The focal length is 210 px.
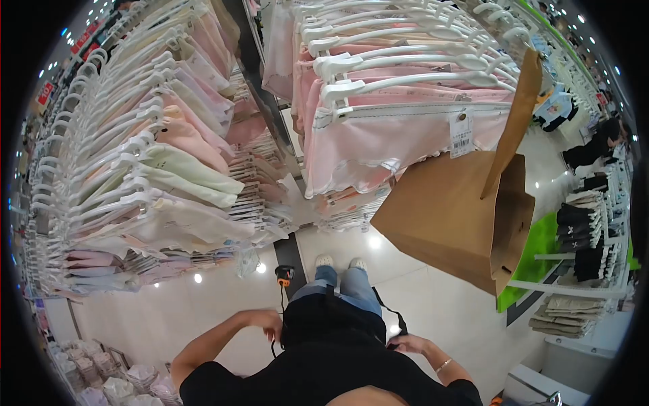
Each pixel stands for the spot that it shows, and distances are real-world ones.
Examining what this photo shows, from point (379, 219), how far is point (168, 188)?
12.47 inches

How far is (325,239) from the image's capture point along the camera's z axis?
49.64 inches

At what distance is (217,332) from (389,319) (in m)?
0.515

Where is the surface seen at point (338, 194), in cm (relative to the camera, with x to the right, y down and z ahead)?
(2.3, -3.4, 45.7)

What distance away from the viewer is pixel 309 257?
1249 mm

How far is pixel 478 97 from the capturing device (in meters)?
0.167

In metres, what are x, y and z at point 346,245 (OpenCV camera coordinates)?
(0.116, 0.217, 1.263)

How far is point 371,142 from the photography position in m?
0.191

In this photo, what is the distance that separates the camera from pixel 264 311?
37.5 centimetres

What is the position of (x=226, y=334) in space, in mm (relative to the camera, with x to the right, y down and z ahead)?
(-203, 249, 327)

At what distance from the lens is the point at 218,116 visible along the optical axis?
27.5cm

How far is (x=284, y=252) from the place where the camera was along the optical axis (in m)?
1.212

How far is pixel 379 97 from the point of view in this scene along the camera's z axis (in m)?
0.146

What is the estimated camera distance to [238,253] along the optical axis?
1218 millimetres
